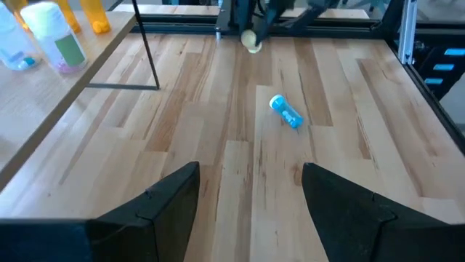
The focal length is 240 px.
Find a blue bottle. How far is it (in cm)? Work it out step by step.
Position in the image: (286, 113)
Edge pixels: (272, 97), (300, 125)
Apparent size = sqrt((300 - 272)^2 + (125 - 97)^2) = 40 px
Physical size: about 6.9 cm
Depth = focal length * physical size / apparent size = 240 * 6.9 / 40 = 41.4 cm
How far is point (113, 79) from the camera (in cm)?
49.3
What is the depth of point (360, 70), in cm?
50.2
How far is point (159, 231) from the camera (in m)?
0.060
